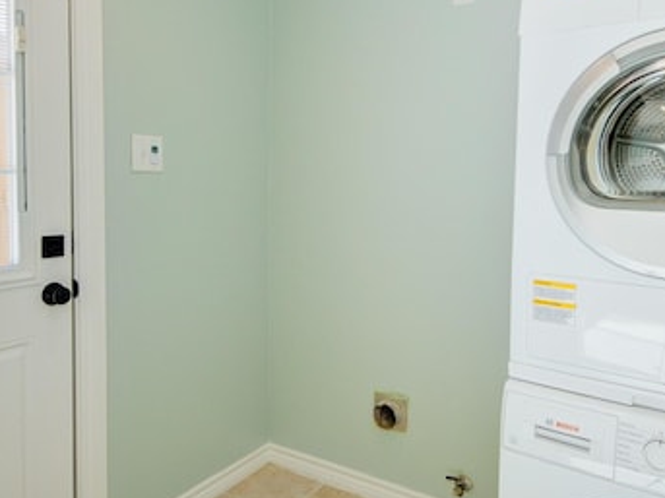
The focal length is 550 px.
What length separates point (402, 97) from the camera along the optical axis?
198cm

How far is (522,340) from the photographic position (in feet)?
4.16

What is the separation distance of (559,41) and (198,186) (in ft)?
4.35

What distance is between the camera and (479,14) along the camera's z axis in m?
1.79

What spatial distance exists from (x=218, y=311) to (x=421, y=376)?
81 centimetres

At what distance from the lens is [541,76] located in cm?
119

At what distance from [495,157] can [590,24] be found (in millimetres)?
713

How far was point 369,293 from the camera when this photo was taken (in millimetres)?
2151

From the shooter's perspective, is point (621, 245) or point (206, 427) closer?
point (621, 245)

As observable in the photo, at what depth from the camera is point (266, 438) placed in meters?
2.50

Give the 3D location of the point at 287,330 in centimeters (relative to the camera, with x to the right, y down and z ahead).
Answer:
(-18, 34, 239)

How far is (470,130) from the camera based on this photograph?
73.0 inches

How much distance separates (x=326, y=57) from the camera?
2.12 meters

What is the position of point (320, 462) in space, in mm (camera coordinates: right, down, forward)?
(-42, 870, 2358)

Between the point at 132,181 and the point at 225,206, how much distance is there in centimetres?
44

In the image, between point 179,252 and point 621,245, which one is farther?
point 179,252

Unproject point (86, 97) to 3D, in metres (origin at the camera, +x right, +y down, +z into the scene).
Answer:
(-0.71, -0.44, 1.60)

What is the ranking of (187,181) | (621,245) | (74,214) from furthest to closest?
(187,181) > (74,214) > (621,245)

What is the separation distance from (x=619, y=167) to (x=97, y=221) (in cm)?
143

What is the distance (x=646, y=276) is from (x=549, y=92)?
0.44 m

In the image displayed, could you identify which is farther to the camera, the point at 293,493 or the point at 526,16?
the point at 293,493

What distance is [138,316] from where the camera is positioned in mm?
1867

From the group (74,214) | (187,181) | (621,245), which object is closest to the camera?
(621,245)
